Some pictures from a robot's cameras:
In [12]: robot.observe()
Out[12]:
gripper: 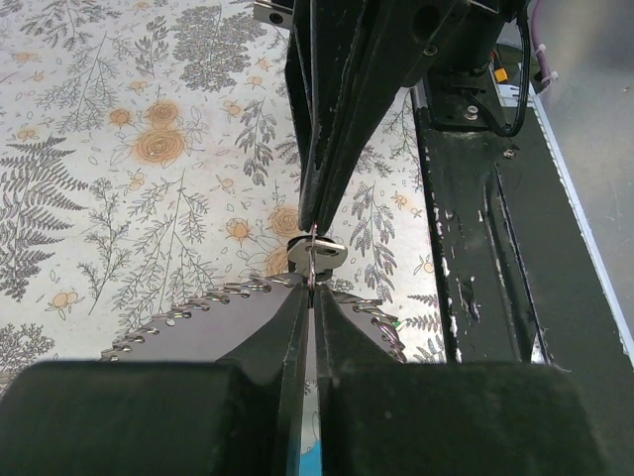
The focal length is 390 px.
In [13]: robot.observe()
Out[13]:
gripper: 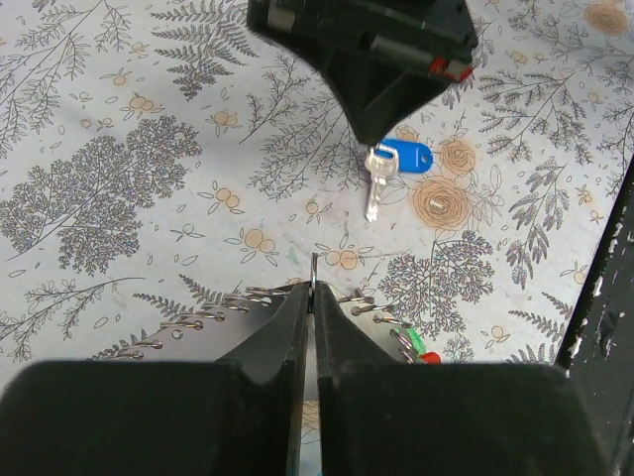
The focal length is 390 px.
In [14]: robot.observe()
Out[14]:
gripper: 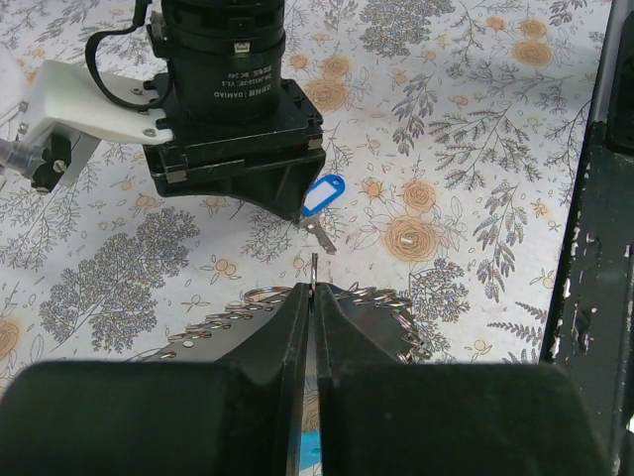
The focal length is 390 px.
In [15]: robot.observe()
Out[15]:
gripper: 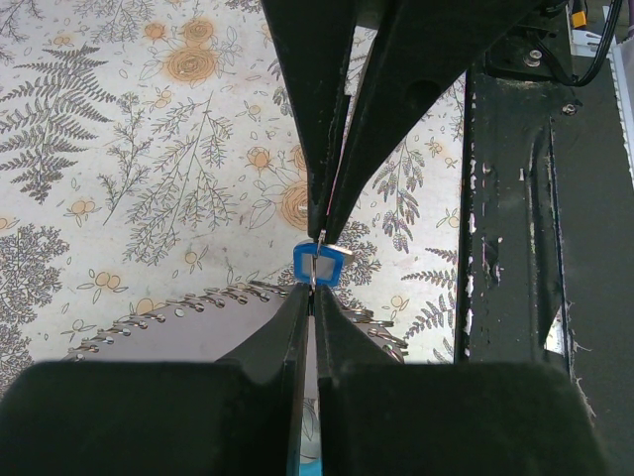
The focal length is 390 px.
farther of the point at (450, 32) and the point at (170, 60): point at (170, 60)
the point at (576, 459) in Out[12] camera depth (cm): 3
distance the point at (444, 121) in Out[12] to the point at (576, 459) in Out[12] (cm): 37
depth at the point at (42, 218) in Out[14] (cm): 32
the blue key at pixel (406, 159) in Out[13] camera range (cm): 27
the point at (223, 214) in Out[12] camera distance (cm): 31
